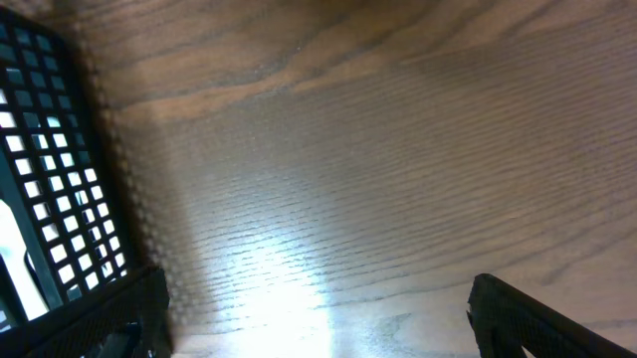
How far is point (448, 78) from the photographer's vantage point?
21.5 cm

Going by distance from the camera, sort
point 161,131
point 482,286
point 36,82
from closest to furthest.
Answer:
point 482,286
point 36,82
point 161,131

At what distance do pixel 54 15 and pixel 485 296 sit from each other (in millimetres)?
299

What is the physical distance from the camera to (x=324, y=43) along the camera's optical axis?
0.215 meters

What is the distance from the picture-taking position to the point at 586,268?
233mm

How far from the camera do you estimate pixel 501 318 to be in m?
0.079

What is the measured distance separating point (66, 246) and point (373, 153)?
19.4 centimetres

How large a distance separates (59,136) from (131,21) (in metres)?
0.091

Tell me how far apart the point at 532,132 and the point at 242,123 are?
0.200 metres

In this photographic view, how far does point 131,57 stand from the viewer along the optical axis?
0.730 feet

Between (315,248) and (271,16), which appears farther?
(315,248)

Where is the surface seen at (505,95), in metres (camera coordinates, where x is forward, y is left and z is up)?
(0.215, -0.127, 0.055)

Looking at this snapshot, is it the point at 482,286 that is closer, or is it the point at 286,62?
the point at 482,286

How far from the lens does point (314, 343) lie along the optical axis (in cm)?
25.6

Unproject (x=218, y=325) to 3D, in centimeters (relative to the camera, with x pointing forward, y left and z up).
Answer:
(25.7, 7.8, -11.8)

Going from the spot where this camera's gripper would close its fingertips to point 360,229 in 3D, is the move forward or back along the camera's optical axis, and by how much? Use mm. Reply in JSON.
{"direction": "forward", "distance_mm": 142}

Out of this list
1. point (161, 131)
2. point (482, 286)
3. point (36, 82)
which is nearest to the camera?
point (482, 286)

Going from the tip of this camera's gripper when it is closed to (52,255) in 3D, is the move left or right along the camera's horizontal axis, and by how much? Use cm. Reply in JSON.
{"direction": "left", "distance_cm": 13.6}

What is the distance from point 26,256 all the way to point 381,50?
29.9 cm

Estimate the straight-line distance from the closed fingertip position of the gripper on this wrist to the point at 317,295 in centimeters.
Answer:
16.3

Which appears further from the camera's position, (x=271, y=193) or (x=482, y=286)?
(x=271, y=193)

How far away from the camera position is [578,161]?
8.67 inches

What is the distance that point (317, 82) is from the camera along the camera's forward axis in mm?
219

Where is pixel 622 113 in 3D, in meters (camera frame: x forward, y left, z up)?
(0.213, -0.205, 0.043)

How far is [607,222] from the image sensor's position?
227 millimetres

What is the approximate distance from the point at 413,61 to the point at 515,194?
118mm

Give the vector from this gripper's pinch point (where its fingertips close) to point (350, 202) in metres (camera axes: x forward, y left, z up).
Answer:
(0.139, -0.026, 0.017)
